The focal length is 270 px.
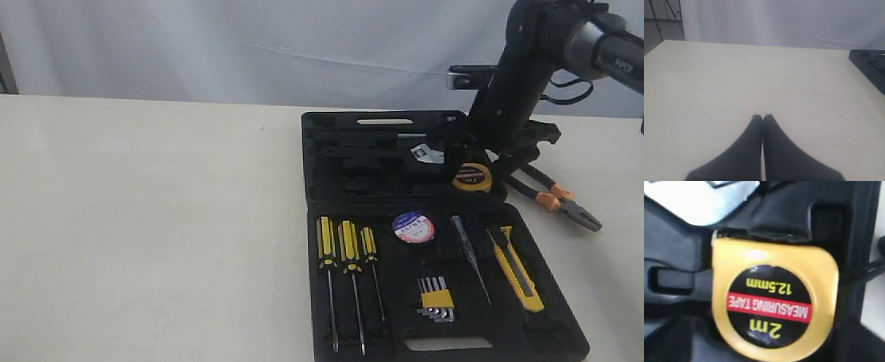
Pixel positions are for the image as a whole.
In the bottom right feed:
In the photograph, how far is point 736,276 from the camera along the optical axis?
0.128 metres

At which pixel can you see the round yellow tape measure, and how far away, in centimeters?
[774,302], 12.7 centimeters

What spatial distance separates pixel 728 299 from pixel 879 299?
0.266 ft

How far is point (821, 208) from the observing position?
12.5cm

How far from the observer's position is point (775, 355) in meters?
0.131

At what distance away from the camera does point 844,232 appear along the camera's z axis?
0.127 metres

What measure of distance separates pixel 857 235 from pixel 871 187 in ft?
0.069

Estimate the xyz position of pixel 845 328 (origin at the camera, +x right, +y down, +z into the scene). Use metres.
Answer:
(0.032, 0.023, 0.110)

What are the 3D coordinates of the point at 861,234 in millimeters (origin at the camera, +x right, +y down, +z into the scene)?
(43, -17, 122)

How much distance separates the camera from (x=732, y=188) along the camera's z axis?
0.123m

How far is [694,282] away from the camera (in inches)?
5.69

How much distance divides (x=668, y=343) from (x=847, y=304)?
8.2 centimetres

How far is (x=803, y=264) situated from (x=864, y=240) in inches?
1.13

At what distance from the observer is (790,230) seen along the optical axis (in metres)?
0.124

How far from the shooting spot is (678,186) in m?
0.123
